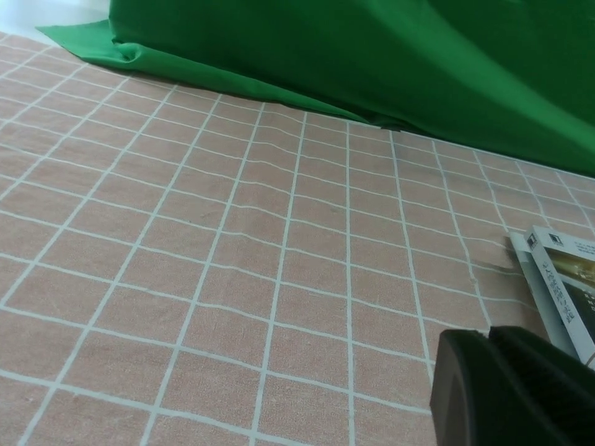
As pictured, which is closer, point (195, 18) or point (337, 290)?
point (337, 290)

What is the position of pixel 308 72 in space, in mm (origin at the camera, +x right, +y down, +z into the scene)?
(13, -178, 668)

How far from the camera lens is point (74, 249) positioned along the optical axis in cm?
39.2

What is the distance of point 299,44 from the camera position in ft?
2.126

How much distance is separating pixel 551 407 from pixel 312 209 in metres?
0.418

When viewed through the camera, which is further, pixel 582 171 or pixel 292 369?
pixel 582 171

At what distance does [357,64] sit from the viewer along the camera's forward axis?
25.64 inches

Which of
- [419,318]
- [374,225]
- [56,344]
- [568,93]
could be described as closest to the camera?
[56,344]

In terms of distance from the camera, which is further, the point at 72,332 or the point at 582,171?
the point at 582,171

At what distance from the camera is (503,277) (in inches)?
18.99

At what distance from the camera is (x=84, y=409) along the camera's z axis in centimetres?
29.0

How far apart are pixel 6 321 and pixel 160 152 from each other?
24.8cm

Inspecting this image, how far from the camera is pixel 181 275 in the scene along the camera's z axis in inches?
15.50

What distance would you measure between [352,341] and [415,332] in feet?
0.168

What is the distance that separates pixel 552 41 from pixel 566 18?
0.026 m

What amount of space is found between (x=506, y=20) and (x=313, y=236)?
0.335 metres

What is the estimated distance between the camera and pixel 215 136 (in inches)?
23.14

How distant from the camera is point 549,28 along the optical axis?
608 mm

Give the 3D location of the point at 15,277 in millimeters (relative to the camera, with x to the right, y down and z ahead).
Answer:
(-184, 35, 358)

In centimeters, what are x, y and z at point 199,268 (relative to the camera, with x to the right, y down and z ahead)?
(-7.1, 3.3, 40.5)

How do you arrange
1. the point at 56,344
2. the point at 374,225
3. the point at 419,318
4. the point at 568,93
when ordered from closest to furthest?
the point at 56,344
the point at 419,318
the point at 374,225
the point at 568,93

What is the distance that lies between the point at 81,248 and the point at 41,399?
13.3cm

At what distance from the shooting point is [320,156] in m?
0.600
